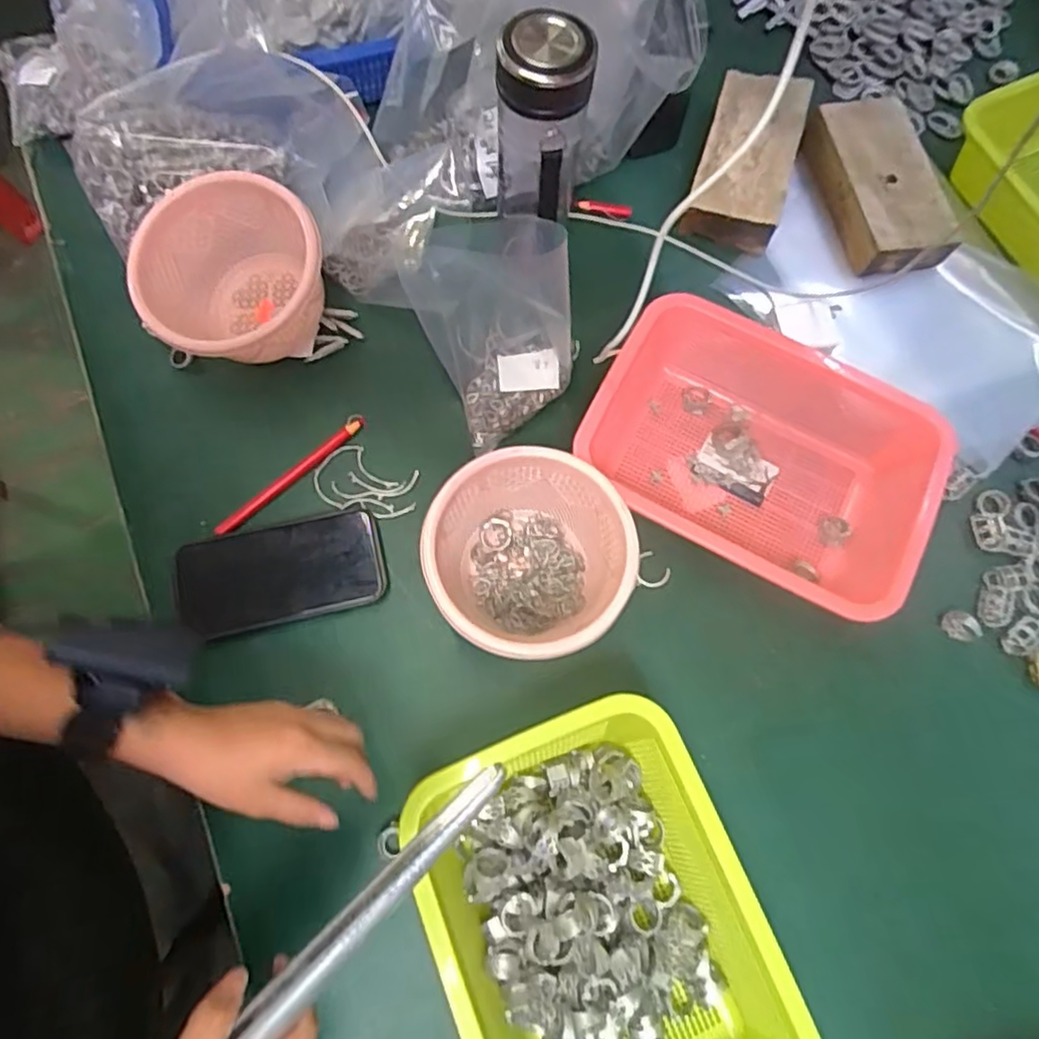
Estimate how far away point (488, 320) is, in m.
0.465
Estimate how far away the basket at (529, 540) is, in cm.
49.9
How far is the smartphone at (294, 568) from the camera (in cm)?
51.9
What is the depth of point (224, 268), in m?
0.498
